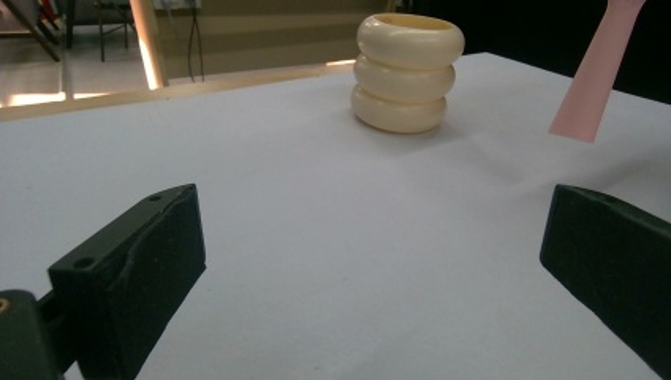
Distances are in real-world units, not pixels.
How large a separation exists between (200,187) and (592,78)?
0.977ft

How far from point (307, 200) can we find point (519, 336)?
0.506 feet

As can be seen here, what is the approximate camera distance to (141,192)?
246 millimetres

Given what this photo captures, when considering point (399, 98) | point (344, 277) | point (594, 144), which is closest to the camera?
point (344, 277)

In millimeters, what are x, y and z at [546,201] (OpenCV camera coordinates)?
(169, 9, 274)

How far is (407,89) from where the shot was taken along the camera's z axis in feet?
1.054

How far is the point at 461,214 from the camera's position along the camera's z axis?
0.252 metres

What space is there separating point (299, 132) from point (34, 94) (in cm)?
246.8

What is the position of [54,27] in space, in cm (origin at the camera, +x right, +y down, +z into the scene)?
(-241.8, -140.0, 293.5)

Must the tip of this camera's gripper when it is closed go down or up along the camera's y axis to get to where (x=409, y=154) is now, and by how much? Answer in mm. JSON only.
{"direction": "up", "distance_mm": 35}

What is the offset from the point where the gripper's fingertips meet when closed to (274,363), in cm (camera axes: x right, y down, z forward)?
(-3.7, 7.6, 4.3)

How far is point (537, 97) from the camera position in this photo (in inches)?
18.72

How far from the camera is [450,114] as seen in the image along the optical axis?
405 mm

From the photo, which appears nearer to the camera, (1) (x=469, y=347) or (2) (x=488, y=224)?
(1) (x=469, y=347)

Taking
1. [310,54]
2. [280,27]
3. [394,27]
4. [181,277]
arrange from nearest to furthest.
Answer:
[181,277]
[394,27]
[280,27]
[310,54]

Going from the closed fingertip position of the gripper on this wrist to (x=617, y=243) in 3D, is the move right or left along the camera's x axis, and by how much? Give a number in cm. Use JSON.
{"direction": "right", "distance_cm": 5.2}

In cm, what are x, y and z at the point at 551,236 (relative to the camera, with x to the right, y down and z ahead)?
(5.8, 1.2, 9.2)

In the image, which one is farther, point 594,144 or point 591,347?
point 594,144

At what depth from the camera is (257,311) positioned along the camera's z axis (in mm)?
176

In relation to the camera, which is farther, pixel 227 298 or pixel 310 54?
pixel 310 54

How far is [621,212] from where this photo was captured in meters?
0.074

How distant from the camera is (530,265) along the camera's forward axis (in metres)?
0.215

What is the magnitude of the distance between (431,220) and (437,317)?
0.260 ft

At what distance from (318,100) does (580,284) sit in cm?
36.3

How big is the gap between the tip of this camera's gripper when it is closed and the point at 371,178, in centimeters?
17.4

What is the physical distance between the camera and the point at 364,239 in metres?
0.224

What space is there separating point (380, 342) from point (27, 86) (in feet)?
9.274
